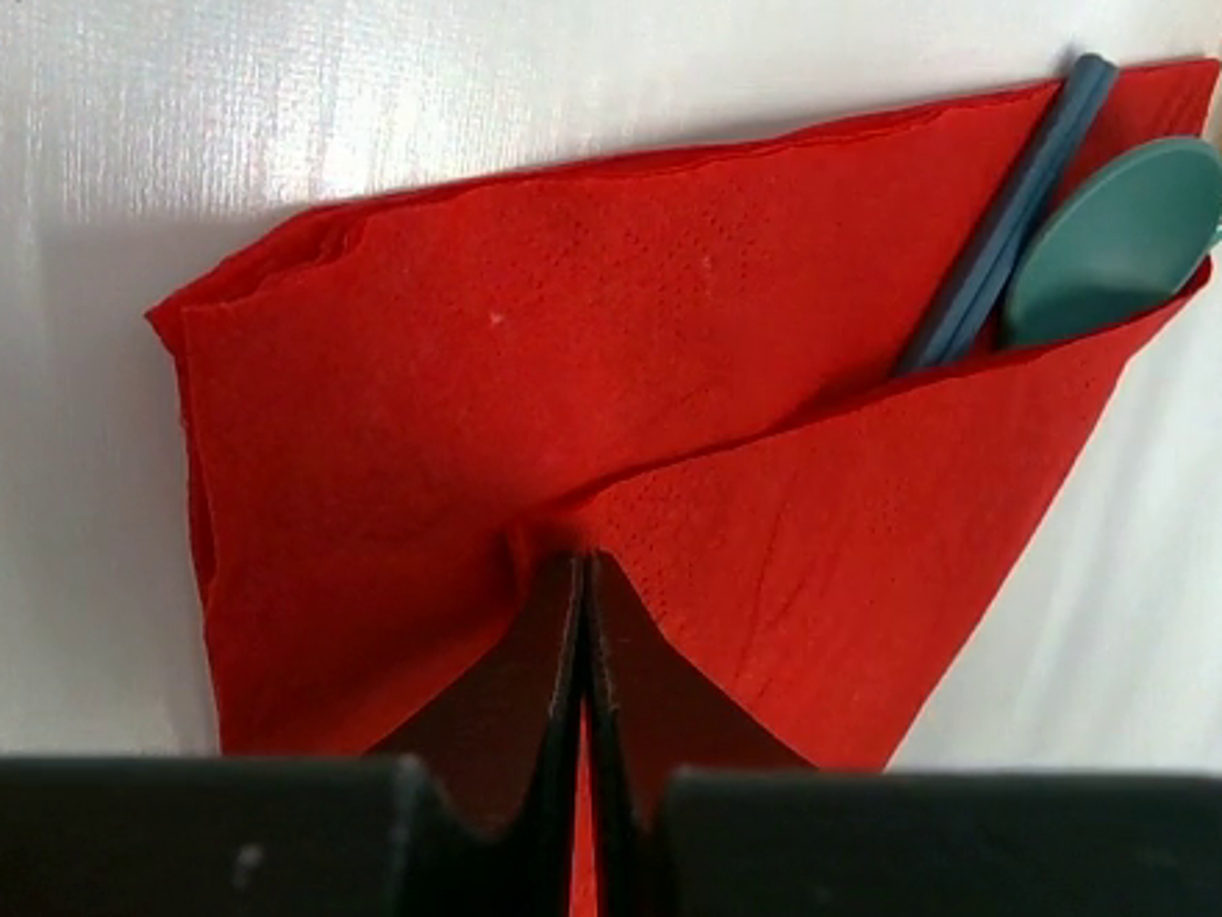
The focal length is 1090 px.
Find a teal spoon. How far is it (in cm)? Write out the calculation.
Location: (1126, 243)
Edge pixels: (1022, 346), (1215, 153)
Span in pixels = √((1215 − 1022)² + (346 − 153)²) = 273 px
Actual span ≈ 4.4 cm
Depth = focal length × actual span / span in pixels = 1090 × 4.4 / 273 = 17.6 cm
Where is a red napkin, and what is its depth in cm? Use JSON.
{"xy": [420, 368], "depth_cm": 12.5}
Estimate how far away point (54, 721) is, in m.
0.116
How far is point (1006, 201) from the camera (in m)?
0.173
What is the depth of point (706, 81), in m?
0.137
